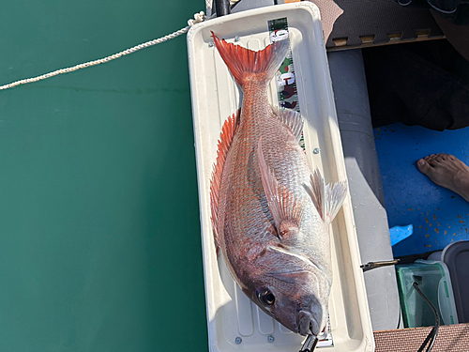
**I'm trying to figure out if the fish or the surface at (425, 114) is closer to the camera. Which?**
the fish

**The surface at (49, 129) — depth?**
4.2 ft

**Roughly how much farther back than the surface at (235, 121) is the surface at (425, 79)?**
0.9 ft

